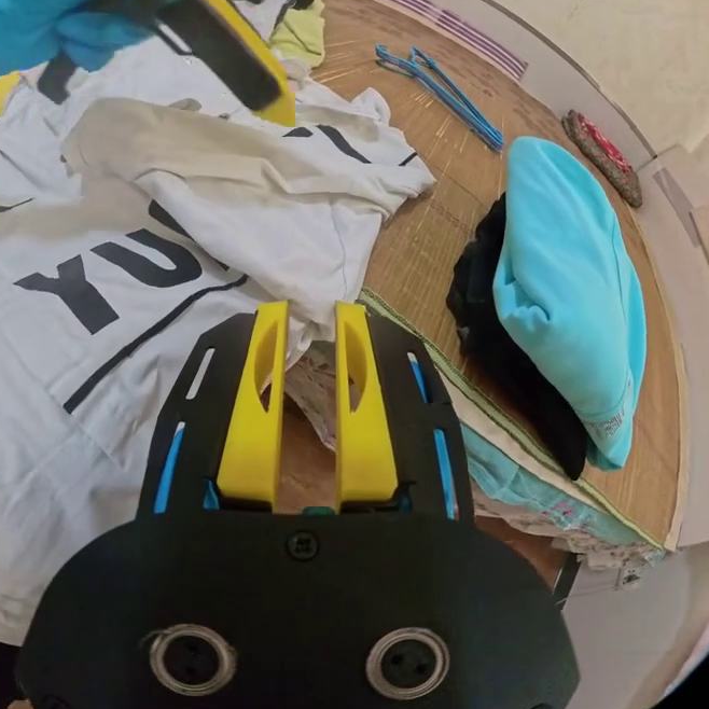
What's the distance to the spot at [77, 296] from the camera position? 11.7 cm.
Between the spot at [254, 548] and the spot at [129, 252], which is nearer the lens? The spot at [254, 548].
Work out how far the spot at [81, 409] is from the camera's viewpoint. 9.9 cm.
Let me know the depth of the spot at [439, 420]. 8.0 cm.
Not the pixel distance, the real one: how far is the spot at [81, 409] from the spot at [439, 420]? 14.5 cm.
